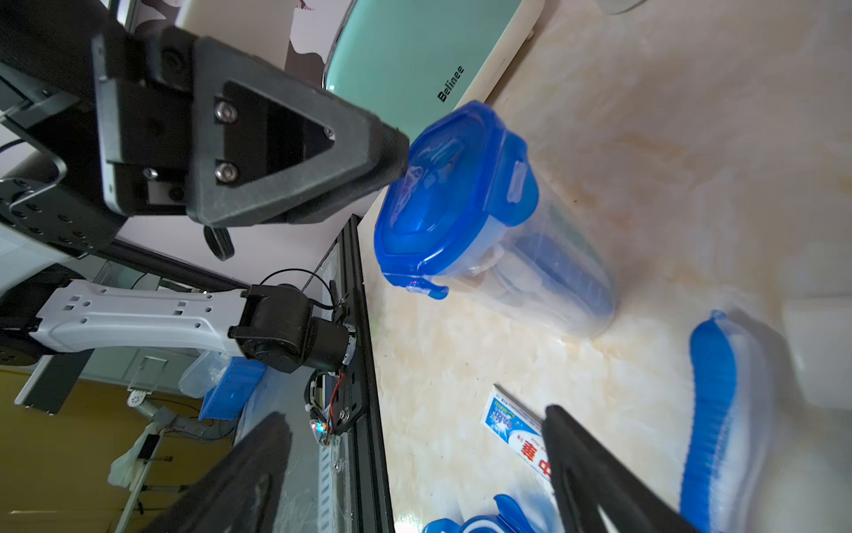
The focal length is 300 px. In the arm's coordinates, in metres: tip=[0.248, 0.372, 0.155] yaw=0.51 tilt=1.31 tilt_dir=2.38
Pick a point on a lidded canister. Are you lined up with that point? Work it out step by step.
Lidded canister: at (544, 276)
Going straight down, the gripper lands at: (607, 475)
Offset right in the image ≈ 0.032 m, after correcting for the viewing angle (in raw pixels, the point is left of the landing spot)
Offset up in the image ≈ 0.067 m
Image right, in the arm's axes = (cos(yaw), sin(yaw)) = (cos(0.51), sin(0.51)) = (0.873, 0.488)
Image up, in the arm's axes = (-sin(yaw), cos(yaw)) = (-0.488, 0.873)
Move = offset right × image right + offset up × image up = 0.032 × (0.873, 0.488) + 0.067 × (-0.488, 0.873) = (-0.005, 0.074) m
New position = tip + move = (0.248, 0.372) + (-0.005, 0.074) = (0.243, 0.446) m
Length of the move = √((-0.005)² + 0.074²) = 0.074 m
Lined up (within 0.02 m)? 0.074 ≥ 0.02, so no
